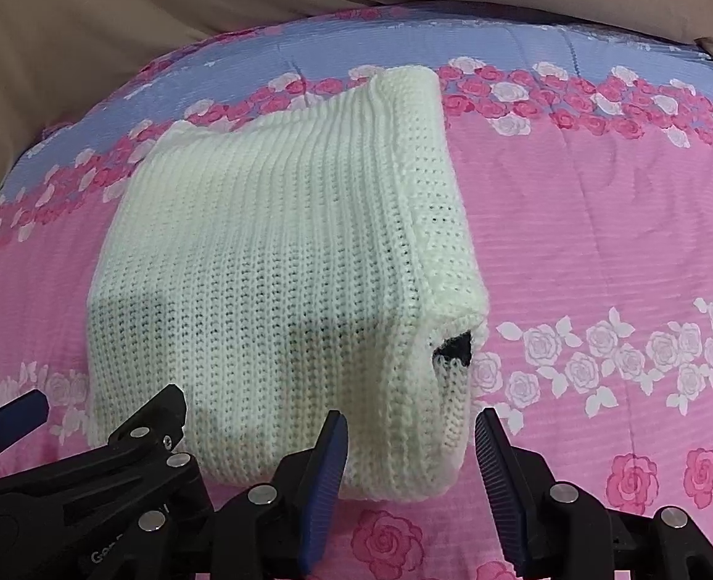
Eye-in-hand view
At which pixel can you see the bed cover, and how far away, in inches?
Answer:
column 654, row 220, 9.1 inches
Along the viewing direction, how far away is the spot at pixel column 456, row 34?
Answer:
15.3 inches
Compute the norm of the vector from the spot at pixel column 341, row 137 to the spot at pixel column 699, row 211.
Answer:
11.8 inches
